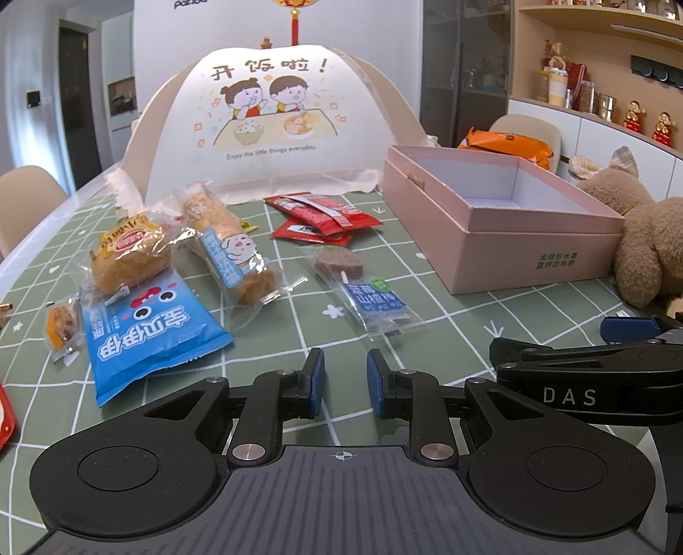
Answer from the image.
The distance between the lens and the spot at pixel (244, 277) is 189 millimetres.
The distance between the camera and the spot at pixel (147, 331) comes out to 164 millimetres.
In the real scene, the spot at pixel (329, 165) and the spot at pixel (316, 221) are separated by 152 millimetres, point to point.
Between the spot at pixel (316, 221) and the spot at pixel (218, 468), the one that lies farther from the camera is the spot at pixel (316, 221).
From the lens, the spot at pixel (272, 176) is about 382 millimetres away.
